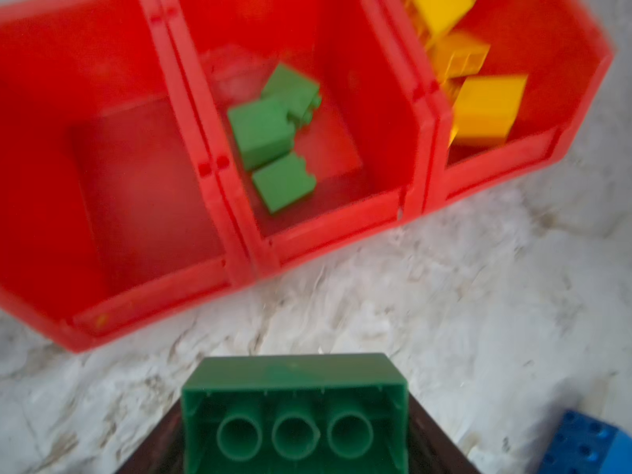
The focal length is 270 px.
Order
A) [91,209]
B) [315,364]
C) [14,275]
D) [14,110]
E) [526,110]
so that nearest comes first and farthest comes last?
[315,364] → [14,275] → [14,110] → [91,209] → [526,110]

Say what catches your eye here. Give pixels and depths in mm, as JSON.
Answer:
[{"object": "long dark green lego", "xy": [295, 381], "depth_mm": 71}]

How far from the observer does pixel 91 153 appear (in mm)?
201

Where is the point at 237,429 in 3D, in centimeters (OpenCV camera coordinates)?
(-2.2, 5.0, 7.0)

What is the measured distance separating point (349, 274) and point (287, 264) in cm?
6.0

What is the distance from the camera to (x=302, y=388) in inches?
2.73

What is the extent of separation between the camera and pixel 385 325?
0.678ft

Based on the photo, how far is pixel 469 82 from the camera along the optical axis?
220mm

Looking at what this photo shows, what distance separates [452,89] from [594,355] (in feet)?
0.74

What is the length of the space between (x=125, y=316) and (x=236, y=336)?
0.07 metres

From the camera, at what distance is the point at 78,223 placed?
0.18m

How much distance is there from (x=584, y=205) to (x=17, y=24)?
417mm

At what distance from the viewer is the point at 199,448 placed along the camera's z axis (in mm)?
65

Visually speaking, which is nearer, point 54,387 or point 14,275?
point 14,275

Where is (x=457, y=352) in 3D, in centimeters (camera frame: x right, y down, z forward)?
(10.7, 8.3, 21.0)

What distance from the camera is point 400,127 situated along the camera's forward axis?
16.8cm

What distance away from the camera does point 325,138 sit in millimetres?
228
